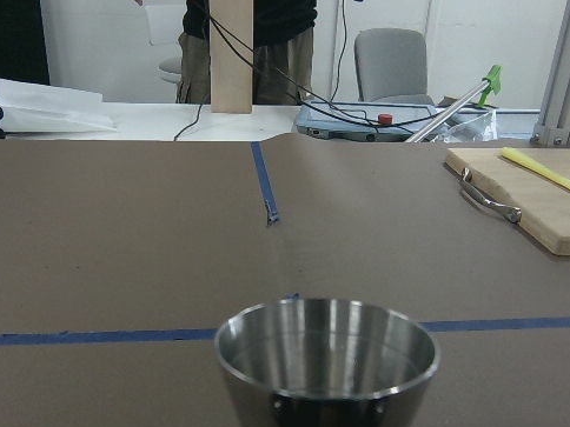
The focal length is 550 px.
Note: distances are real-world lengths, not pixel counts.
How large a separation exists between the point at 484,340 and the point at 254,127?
2.996 ft

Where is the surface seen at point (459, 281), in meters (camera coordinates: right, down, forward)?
(0.124, 0.049, 0.388)

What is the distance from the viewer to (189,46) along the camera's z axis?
5.191ft

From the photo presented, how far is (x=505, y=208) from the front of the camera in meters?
0.490

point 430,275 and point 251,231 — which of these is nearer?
point 430,275

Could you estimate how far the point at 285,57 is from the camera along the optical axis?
5.211 feet

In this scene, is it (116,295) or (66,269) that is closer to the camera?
(116,295)

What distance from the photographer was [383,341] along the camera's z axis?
20.4 cm

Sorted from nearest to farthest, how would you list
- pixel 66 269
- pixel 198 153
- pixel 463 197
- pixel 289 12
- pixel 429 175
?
pixel 66 269, pixel 463 197, pixel 429 175, pixel 198 153, pixel 289 12

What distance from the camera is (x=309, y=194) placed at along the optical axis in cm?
53.1

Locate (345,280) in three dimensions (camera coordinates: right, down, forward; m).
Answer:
(0.042, 0.047, 0.383)

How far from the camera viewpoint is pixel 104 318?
0.331 m

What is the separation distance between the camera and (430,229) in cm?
46.7

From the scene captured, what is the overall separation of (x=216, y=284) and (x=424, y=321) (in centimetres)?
13.9

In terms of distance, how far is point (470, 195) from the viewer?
541 millimetres

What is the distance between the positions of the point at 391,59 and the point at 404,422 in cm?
202.5

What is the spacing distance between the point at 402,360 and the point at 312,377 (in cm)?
3.5

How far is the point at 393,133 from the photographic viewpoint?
1071 mm

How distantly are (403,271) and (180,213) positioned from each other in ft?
0.653

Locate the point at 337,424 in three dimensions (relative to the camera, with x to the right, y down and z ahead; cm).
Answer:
(1.5, 6.0, 15.5)

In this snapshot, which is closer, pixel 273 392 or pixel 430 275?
pixel 273 392

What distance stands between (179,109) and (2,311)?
1018 mm

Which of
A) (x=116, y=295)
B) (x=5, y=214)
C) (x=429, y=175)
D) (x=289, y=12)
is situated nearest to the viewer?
(x=116, y=295)
